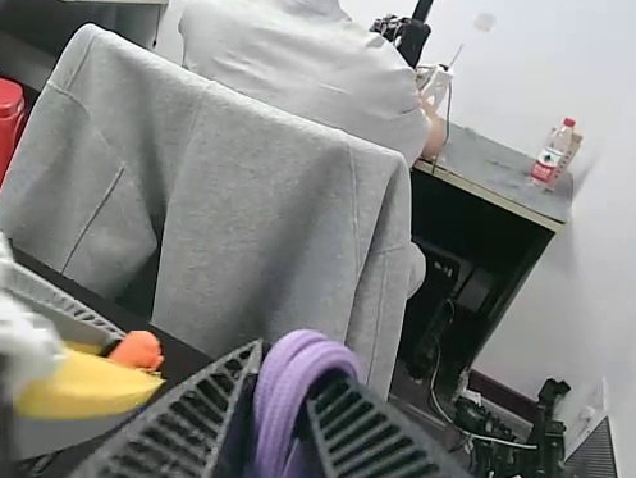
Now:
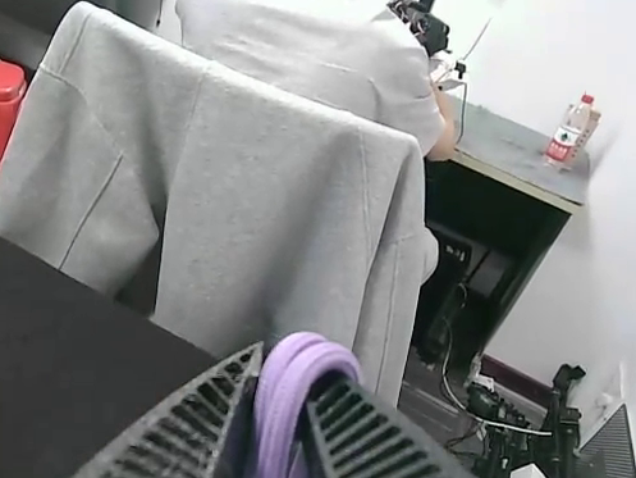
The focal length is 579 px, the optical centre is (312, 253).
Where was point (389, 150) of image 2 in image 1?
[378, 166]
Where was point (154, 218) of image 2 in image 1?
[152, 228]
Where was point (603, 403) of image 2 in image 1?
[586, 416]
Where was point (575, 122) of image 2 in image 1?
[557, 144]
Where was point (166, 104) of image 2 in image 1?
[167, 119]
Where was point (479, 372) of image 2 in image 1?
[466, 386]
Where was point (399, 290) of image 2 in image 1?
[387, 298]
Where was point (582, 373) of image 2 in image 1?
[567, 388]
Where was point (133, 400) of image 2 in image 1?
hidden
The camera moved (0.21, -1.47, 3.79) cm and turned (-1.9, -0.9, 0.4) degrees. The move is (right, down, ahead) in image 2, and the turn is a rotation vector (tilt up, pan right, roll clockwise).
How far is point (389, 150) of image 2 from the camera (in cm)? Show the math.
Match in image 1: (378, 166)
Lens distortion: small
With the camera's turn undone = (378, 166) rotated by (1.9, 0.9, -0.4) degrees = (387, 146)
Parallax in y = 146 - 150 = -4 px, too small to triangulate
Depth ≈ 68.7 cm
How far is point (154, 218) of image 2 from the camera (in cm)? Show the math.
Match in image 1: (152, 228)
Lens distortion: small
With the camera's turn undone = (152, 228) rotated by (1.9, 0.9, -0.4) degrees = (161, 210)
Parallax in y = 210 - 218 = -8 px, too small to triangulate
Depth ≈ 82.2 cm
